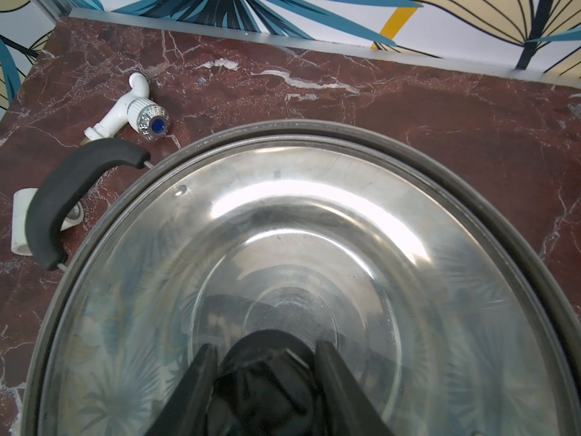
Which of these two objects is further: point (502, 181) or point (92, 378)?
point (502, 181)

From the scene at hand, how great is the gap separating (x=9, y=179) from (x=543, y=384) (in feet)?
1.673

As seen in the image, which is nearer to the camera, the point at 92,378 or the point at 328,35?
the point at 92,378

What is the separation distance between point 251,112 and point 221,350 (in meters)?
0.236

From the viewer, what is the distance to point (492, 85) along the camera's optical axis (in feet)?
0.921

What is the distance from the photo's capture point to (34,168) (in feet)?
0.918

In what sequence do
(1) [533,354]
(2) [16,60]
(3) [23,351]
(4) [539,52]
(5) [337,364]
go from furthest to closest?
1. (2) [16,60]
2. (4) [539,52]
3. (3) [23,351]
4. (1) [533,354]
5. (5) [337,364]

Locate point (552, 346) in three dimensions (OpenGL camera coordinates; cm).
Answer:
(11.3, -5.2, -11.8)

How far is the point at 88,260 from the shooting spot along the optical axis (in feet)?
0.429

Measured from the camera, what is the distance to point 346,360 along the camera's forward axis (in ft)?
0.587

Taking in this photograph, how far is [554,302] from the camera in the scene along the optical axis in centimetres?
11.5

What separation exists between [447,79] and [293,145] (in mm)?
240

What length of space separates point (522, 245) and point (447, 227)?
0.094 feet

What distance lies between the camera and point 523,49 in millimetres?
288

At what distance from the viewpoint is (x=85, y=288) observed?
0.131 metres

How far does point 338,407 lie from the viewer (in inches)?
2.78

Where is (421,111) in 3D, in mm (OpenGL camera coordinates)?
(140, 108, -277)
